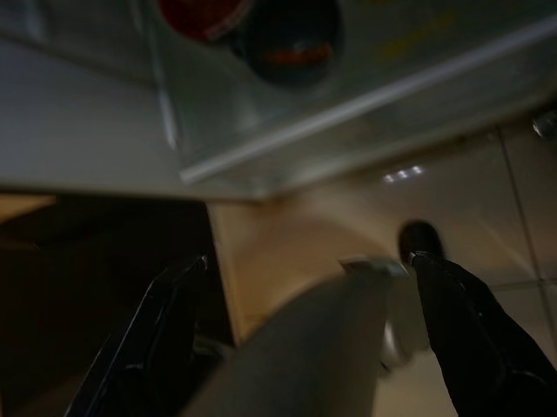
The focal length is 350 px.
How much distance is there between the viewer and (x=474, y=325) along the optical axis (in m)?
0.076

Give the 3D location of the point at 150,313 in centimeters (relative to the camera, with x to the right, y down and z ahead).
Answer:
(-2.8, 2.4, 7.7)

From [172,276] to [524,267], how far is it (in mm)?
592

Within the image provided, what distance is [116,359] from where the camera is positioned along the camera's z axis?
0.068m

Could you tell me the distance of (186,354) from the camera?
0.088m

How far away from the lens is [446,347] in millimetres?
89

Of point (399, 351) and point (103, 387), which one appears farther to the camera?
point (399, 351)

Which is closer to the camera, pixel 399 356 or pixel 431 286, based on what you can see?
pixel 431 286

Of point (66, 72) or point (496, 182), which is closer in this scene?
point (66, 72)

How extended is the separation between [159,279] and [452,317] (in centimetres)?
7.3

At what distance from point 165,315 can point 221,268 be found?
0.667 metres

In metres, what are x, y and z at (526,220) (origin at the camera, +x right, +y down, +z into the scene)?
(0.367, 0.024, 0.520)

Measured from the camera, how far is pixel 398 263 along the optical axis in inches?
12.70

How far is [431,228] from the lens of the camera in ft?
1.855

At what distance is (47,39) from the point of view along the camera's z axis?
284mm

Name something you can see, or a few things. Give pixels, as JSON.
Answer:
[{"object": "mug", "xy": [292, 43]}, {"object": "red bowl", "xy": [201, 13]}]

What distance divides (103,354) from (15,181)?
217mm

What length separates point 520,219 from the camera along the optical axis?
1.716 ft
